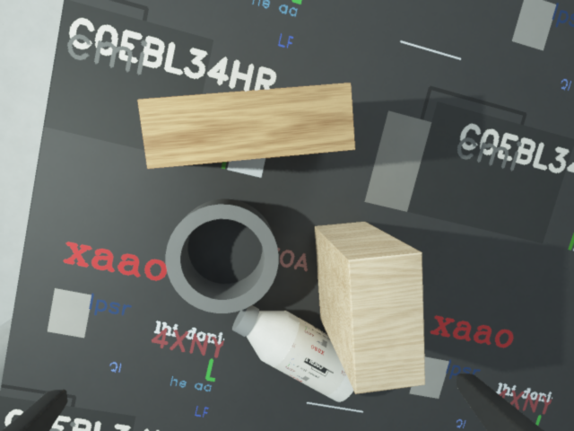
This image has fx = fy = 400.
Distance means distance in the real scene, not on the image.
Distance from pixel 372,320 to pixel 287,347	12.0 cm
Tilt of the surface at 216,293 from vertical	0°
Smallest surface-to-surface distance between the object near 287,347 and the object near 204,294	0.4 cm
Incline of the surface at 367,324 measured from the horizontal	0°
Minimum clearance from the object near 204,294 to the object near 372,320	4.3 cm
